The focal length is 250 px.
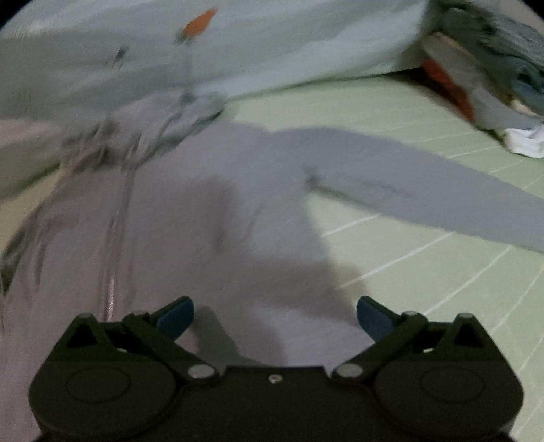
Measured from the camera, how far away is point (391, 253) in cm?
18.5

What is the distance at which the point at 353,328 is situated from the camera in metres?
0.154

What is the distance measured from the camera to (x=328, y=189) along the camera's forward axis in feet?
0.749

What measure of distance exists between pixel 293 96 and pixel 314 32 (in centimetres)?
12.1

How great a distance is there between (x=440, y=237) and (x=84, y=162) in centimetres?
42.9

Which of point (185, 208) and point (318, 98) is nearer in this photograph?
point (185, 208)

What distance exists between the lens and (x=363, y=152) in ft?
0.865

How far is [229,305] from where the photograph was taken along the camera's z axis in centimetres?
16.3

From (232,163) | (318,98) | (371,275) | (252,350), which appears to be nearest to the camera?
(252,350)

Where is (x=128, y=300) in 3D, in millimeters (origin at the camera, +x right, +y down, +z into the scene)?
(-118, 49, 167)

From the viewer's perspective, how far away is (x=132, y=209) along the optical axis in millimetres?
229

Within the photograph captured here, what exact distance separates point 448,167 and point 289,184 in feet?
0.640

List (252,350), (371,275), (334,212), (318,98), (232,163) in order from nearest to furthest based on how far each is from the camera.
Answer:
1. (252,350)
2. (371,275)
3. (334,212)
4. (232,163)
5. (318,98)

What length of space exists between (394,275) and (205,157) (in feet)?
0.753

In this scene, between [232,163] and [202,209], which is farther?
[232,163]

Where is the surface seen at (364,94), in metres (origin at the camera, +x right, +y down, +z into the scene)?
(0.151, -0.252, 0.382)

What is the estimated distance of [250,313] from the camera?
0.525 ft

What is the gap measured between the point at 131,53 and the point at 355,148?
32.6 cm

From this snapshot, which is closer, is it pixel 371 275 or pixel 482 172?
pixel 371 275

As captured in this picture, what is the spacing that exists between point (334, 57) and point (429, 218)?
0.340 metres

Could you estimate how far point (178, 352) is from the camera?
0.206ft

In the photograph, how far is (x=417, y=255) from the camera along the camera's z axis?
7.18 inches

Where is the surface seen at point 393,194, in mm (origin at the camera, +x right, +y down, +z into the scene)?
(107, -40, 221)
